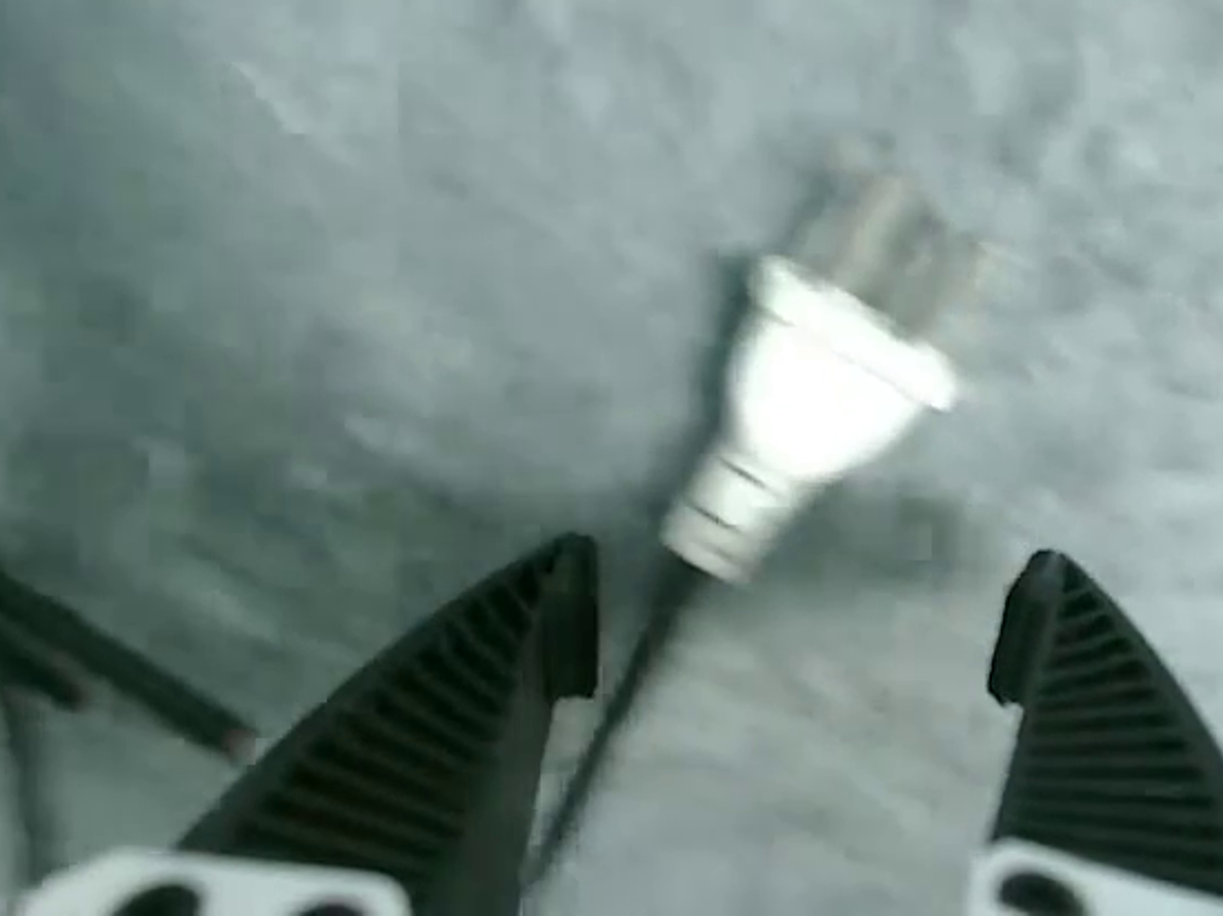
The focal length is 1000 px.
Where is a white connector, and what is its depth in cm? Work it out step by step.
Location: (832, 372)
Edge pixels: (696, 469), (966, 241)
Span in the image = sqrt((966 - 696)^2 + (469 - 241)^2) = 353 px
True span: about 4.5 cm
Distance from the camera = focal length * true span / span in the image = 1000 * 4.5 / 353 = 12.7 cm
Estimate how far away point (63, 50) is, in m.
0.122
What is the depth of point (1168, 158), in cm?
11.4
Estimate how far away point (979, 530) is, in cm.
13.2
